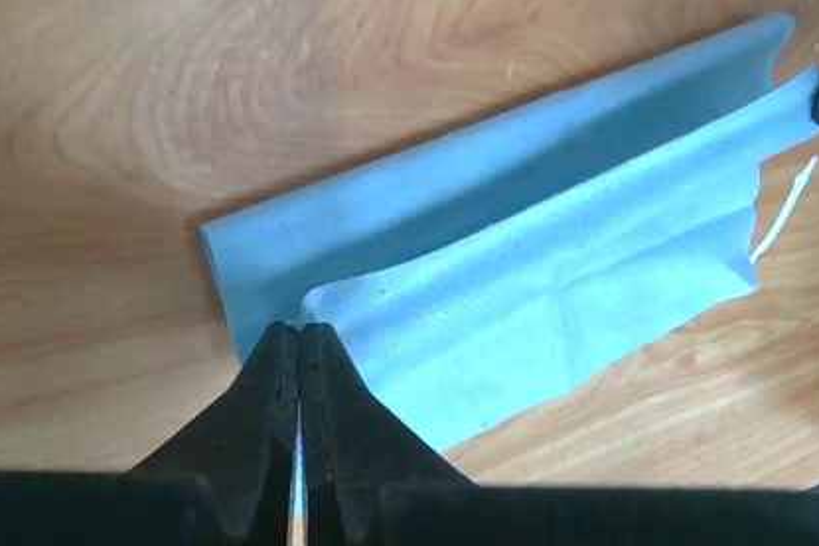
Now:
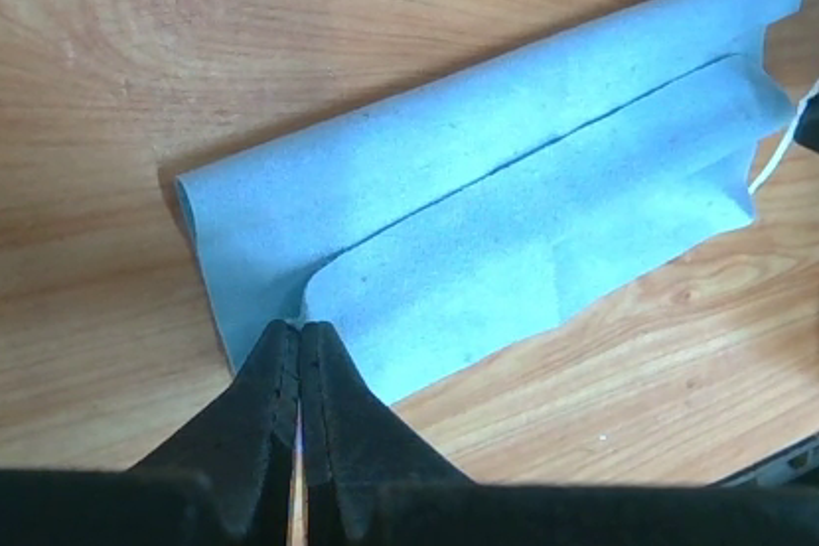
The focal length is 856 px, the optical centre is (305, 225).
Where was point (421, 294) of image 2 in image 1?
[435, 374]
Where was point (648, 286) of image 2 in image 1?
[653, 353]
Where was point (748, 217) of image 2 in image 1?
[750, 286]
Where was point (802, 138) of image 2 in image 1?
moved
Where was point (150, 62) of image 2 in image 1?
[190, 188]
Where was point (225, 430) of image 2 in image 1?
on the gripper
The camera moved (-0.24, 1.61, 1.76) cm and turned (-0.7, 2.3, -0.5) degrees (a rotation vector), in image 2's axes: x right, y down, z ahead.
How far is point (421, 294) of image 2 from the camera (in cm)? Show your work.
Same point in image 1: (435, 374)
Lens distortion: small
Corrected for the turn = (435, 374) rotated by (0.7, -2.3, 0.5) degrees = (399, 363)
Disparity in y = 363 - 294 = 69 px
Pixels from centre = 363 - 225 = 138 px
Depth = (focal length * move down - pixels from centre * move ahead) / disparity = (856 * 1.61 - 138 * 1.76) / 69 = (1378.16 - 242.88) / 69 = 1135.28 / 69 = 16.5 cm
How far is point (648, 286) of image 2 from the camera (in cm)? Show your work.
Same point in image 1: (653, 353)
Lens distortion: small
Corrected for the turn = (653, 353) rotated by (0.7, -2.3, 0.5) degrees = (612, 343)
Disparity in y = 343 - 286 = 57 px
Pixels from centre = 343 - 225 = 118 px
Depth = (focal length * move down - pixels from centre * move ahead) / disparity = (856 * 1.61 - 118 * 1.76) / 57 = (1378.16 - 207.68) / 57 = 1170.48 / 57 = 20.5 cm
